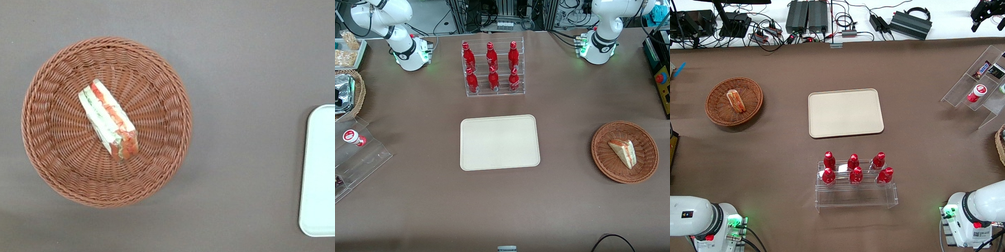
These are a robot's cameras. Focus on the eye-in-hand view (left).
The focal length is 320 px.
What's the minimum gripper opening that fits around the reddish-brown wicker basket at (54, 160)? 29.3 cm
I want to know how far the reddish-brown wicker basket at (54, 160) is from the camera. 59.3 cm
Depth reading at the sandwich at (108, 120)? 49.8 cm
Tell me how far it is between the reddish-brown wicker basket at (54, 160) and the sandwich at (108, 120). 15.6 cm
